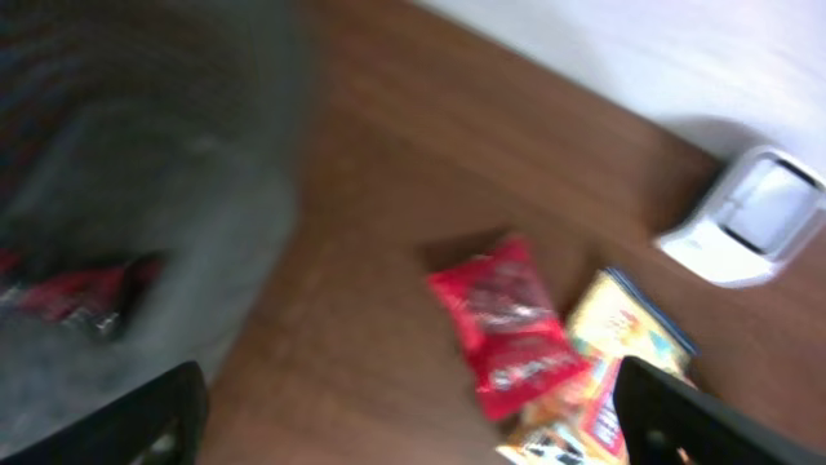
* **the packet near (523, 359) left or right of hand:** right
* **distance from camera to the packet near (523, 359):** 40.4 cm
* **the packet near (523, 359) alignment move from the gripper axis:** right by 10.6 cm and down by 21.5 cm
